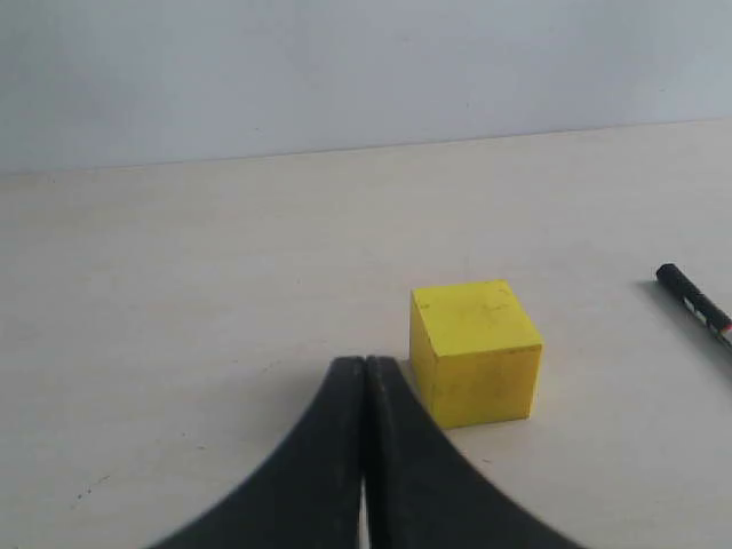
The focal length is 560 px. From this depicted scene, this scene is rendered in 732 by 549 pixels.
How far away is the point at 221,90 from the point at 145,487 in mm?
448

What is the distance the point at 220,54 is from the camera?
0.608m

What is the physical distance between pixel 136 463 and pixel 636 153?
587 mm

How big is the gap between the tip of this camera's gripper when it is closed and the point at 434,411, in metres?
0.216

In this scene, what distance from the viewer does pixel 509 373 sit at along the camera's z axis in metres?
0.312

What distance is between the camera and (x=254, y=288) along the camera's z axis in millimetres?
453

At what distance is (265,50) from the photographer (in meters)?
0.612

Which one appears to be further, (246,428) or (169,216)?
(169,216)

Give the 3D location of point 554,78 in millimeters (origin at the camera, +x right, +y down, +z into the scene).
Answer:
(226, -203, 675)

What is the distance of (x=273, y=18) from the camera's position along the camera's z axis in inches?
23.34

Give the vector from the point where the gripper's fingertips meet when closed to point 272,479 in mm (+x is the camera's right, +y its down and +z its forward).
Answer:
(-13, -2, -47)

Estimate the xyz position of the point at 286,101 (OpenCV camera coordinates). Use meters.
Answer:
(-0.089, -0.170, 0.648)

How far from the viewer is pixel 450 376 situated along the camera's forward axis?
0.308 meters

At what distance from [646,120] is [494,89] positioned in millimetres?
212

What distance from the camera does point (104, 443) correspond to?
33.2 centimetres

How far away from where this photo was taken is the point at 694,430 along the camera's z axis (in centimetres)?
32.3

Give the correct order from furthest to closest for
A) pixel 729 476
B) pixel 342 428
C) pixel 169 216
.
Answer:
pixel 169 216, pixel 729 476, pixel 342 428

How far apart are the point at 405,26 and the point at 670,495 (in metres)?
0.503

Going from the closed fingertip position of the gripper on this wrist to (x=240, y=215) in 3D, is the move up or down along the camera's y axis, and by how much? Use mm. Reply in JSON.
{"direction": "up", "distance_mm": 65}

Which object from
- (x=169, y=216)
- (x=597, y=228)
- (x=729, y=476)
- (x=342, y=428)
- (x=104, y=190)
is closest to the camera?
(x=342, y=428)

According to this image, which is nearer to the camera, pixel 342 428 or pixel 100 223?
pixel 342 428

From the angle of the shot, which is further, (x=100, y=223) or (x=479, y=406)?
(x=100, y=223)

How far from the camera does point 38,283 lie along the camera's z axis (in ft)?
1.552

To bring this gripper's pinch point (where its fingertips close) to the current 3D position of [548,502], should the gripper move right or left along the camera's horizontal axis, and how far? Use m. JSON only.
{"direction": "right", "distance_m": 0.092}

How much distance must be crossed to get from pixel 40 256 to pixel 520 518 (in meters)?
0.539

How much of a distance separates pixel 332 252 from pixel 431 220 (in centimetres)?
10.5

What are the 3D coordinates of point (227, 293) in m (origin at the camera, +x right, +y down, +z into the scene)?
(-0.109, 0.035, 0.449)
